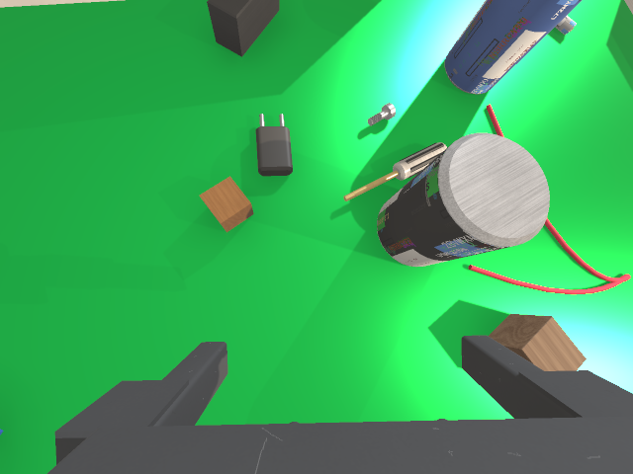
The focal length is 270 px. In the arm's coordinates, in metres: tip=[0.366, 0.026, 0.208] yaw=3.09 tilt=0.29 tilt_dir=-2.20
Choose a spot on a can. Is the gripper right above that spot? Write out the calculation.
Can: pixel (466, 203)
Spot straight below the gripper: (313, 330)
Gap right in the picture ≈ 0.075 m
Gap up in the picture ≈ 0.077 m
Picture right, in the arm's axes = (cos(yaw), sin(yaw)) = (cos(3.09), sin(3.09)) = (-0.999, 0.052)
Picture up, in the arm's axes = (-sin(yaw), cos(yaw)) = (-0.052, -0.999)
Move = gap right × picture right + gap up × picture up = 0.075 × (-0.999, 0.052) + 0.077 × (-0.052, -0.999) = (-0.079, -0.073) m
Target = tip + move = (0.366, 0.026) + (-0.079, -0.073) = (0.287, -0.047) m
Distance to move = √((-0.079)² + (-0.073)²) = 0.108 m
Lined up (within 0.02 m)? 0.108 ≥ 0.02, so no
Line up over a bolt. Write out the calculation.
Bolt: pixel (385, 114)
Spot straight below the gripper: (313, 330)
Gap right in the picture ≈ 0.078 m
Gap up in the picture ≈ 0.211 m
Picture right, in the arm's axes = (cos(yaw), sin(yaw)) = (cos(3.09), sin(3.09)) = (-0.999, 0.052)
Picture up, in the arm's axes = (-sin(yaw), cos(yaw)) = (-0.052, -0.999)
Move = gap right × picture right + gap up × picture up = 0.078 × (-0.999, 0.052) + 0.211 × (-0.052, -0.999) = (-0.089, -0.207) m
Target = tip + move = (0.366, 0.026) + (-0.089, -0.207) = (0.277, -0.181) m
Distance to move = √((-0.089)² + (-0.207)²) = 0.225 m
Already lined up (within 0.02 m)? 0.225 ≥ 0.02, so no
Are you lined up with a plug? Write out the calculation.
Plug: pixel (273, 149)
Spot straight below the gripper: (313, 330)
Gap right in the picture ≈ -0.035 m
Gap up in the picture ≈ 0.160 m
Picture right, in the arm's axes = (cos(yaw), sin(yaw)) = (cos(3.09), sin(3.09)) = (-0.999, 0.052)
Picture up, in the arm's axes = (-sin(yaw), cos(yaw)) = (-0.052, -0.999)
Move = gap right × picture right + gap up × picture up = -0.035 × (-0.999, 0.052) + 0.160 × (-0.052, -0.999) = (0.027, -0.162) m
Target = tip + move = (0.366, 0.026) + (0.027, -0.162) = (0.393, -0.136) m
Distance to move = √(0.027² + (-0.162)²) = 0.164 m
Lined up (within 0.02 m)? 0.164 ≥ 0.02, so no
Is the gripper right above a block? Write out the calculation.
Block: pixel (227, 203)
Spot straight below the gripper: (313, 330)
Gap right in the picture ≈ -0.070 m
Gap up in the picture ≈ 0.103 m
Picture right, in the arm's axes = (cos(yaw), sin(yaw)) = (cos(3.09), sin(3.09)) = (-0.999, 0.052)
Picture up, in the arm's axes = (-sin(yaw), cos(yaw)) = (-0.052, -0.999)
Move = gap right × picture right + gap up × picture up = -0.070 × (-0.999, 0.052) + 0.103 × (-0.052, -0.999) = (0.065, -0.107) m
Target = tip + move = (0.366, 0.026) + (0.065, -0.107) = (0.431, -0.081) m
Distance to move = √(0.065² + (-0.107)²) = 0.125 m
Lined up (within 0.02 m)? 0.125 ≥ 0.02, so no
